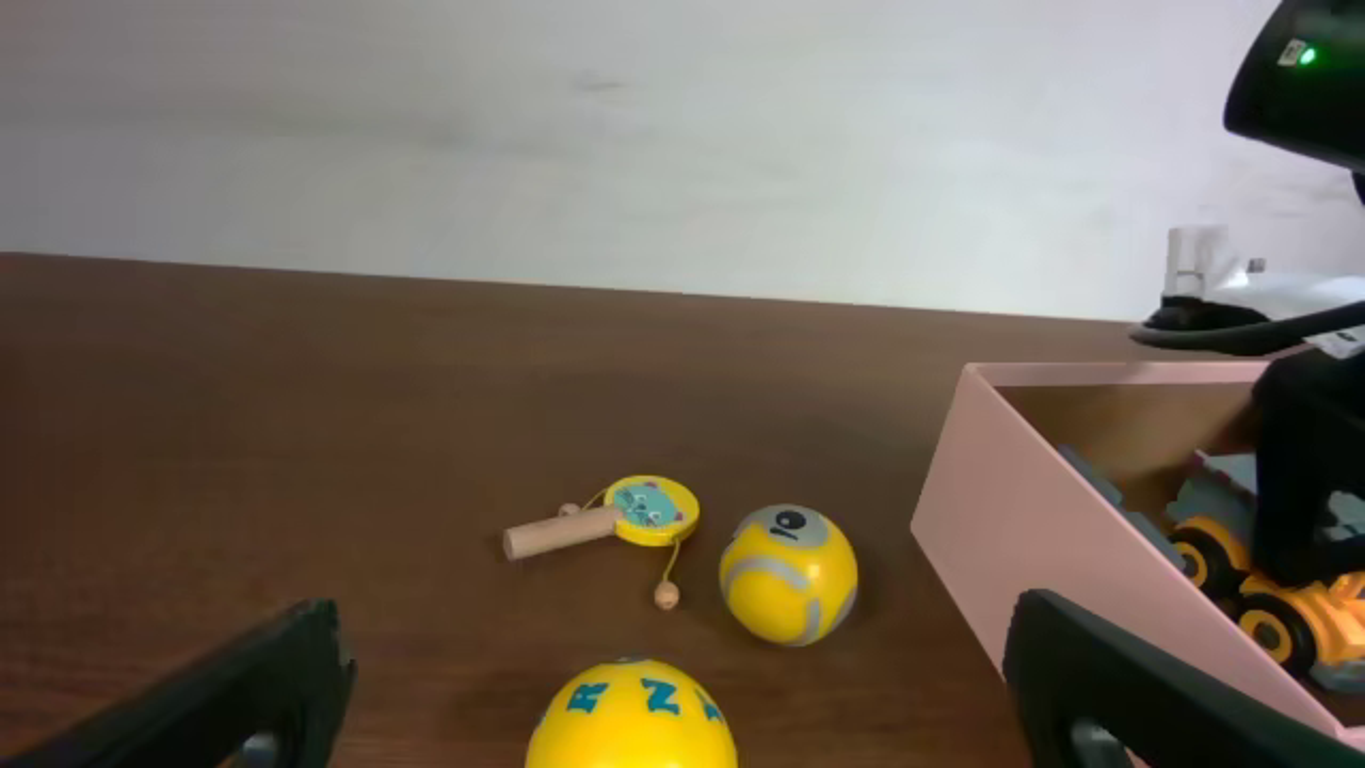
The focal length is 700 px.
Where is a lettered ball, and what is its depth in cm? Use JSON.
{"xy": [790, 566], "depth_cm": 27.3}
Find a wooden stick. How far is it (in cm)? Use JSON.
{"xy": [551, 534], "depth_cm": 32.8}
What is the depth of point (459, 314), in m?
0.543
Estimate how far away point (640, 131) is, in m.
0.551
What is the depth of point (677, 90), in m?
0.538
